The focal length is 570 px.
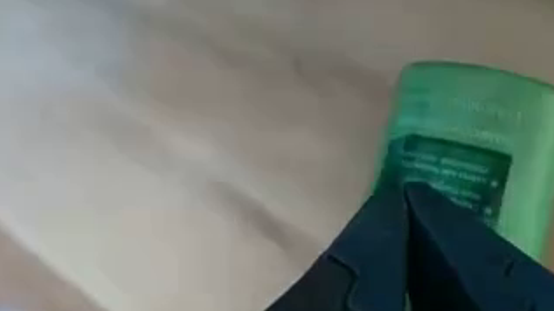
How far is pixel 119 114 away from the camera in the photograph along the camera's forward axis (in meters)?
0.16

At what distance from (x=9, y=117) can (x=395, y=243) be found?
5.42 inches

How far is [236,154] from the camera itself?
0.15 m

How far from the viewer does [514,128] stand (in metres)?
0.11

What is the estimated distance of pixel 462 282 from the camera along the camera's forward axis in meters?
0.07

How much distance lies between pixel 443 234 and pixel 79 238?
11.2cm

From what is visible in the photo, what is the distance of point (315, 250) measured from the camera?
13.9 cm

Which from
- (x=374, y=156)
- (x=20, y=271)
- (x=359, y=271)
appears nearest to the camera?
(x=359, y=271)

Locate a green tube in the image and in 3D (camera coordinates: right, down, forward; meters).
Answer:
(460,168), at (0.036, 0.003, 0.108)

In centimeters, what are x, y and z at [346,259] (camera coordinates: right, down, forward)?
(0.9, 1.3, 7.3)

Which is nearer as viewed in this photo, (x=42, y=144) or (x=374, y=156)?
(x=374, y=156)

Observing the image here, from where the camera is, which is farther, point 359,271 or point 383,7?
point 383,7

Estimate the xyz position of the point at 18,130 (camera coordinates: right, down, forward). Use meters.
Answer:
(-0.073, -0.008, 0.174)

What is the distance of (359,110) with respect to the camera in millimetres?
142

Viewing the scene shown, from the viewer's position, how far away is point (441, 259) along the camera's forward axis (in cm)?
7.4

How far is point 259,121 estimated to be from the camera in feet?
0.49

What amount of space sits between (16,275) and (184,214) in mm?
50
